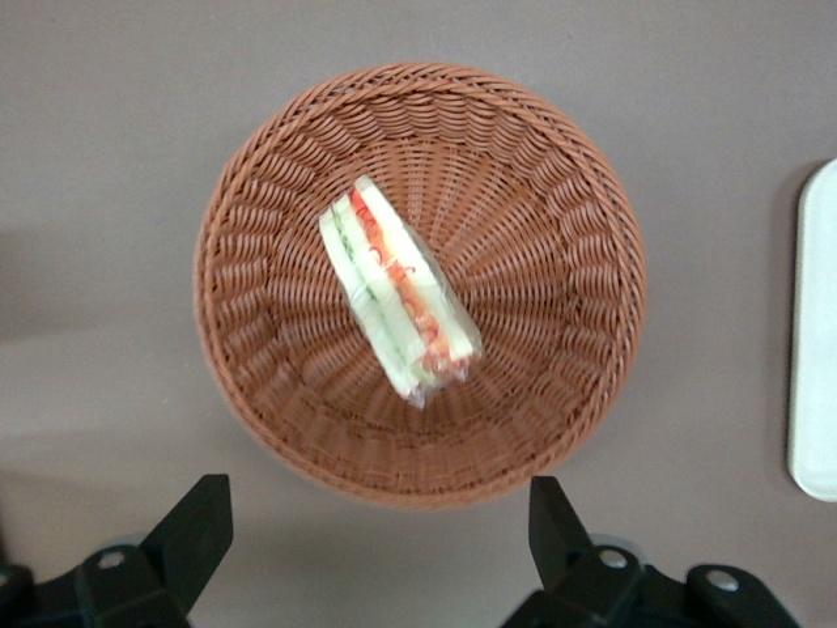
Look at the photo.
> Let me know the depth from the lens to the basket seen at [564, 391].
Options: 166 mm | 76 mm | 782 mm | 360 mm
360 mm
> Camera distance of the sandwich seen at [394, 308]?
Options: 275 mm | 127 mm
275 mm
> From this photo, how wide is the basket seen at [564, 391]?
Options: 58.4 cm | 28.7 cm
28.7 cm
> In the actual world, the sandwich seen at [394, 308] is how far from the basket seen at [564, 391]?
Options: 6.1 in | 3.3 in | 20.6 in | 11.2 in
6.1 in
